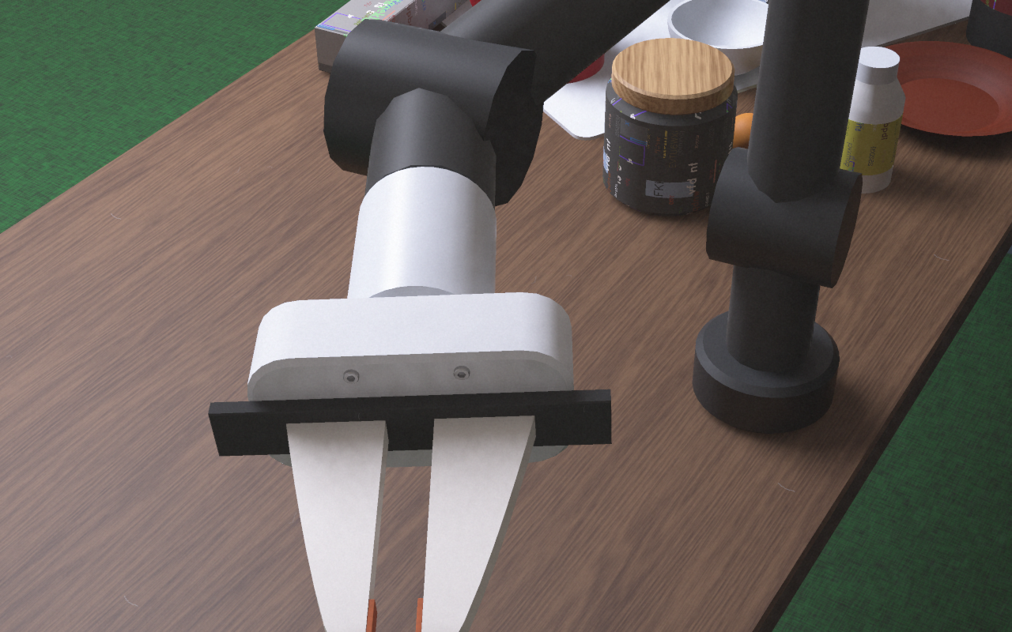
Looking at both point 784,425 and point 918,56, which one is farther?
point 918,56

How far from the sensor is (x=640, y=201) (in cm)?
101.8

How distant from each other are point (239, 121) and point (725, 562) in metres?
0.548

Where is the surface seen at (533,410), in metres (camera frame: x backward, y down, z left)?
(-0.459, 0.029, -0.008)

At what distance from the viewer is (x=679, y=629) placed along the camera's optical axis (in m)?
0.744

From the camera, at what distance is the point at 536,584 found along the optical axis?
2.517 feet

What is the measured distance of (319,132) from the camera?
1117 mm

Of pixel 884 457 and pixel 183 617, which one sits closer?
pixel 183 617

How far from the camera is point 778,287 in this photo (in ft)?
2.645

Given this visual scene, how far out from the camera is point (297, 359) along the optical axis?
0.456m

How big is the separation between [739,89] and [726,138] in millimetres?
166

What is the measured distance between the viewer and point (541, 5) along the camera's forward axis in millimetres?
595

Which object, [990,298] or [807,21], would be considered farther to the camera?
[990,298]

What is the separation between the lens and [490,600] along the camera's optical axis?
760 mm

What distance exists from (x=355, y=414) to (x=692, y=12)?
2.655ft

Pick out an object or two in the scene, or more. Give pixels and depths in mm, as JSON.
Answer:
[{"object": "bowl", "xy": [723, 28], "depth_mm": 1204}, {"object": "jar", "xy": [668, 125], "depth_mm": 975}]

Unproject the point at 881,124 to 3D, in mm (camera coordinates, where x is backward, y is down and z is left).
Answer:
(-1012, -130, -255)

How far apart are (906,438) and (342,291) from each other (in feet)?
3.934
